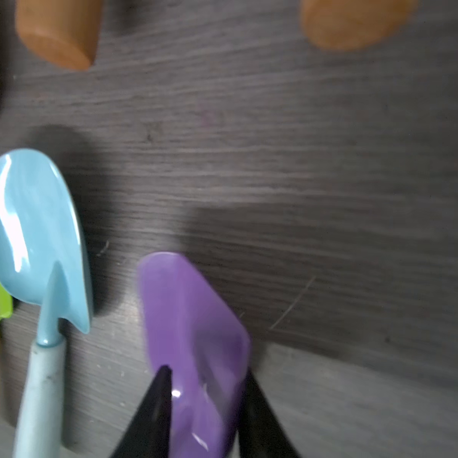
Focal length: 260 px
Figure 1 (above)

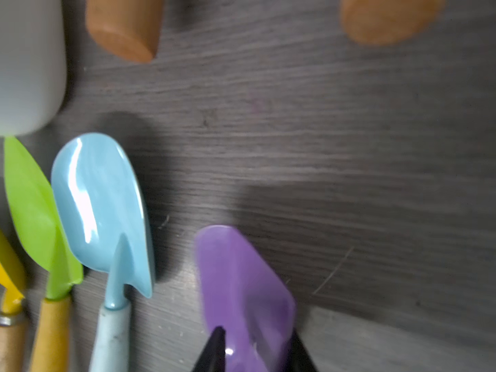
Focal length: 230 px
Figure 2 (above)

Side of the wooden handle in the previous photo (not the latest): left.
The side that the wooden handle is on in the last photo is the left.
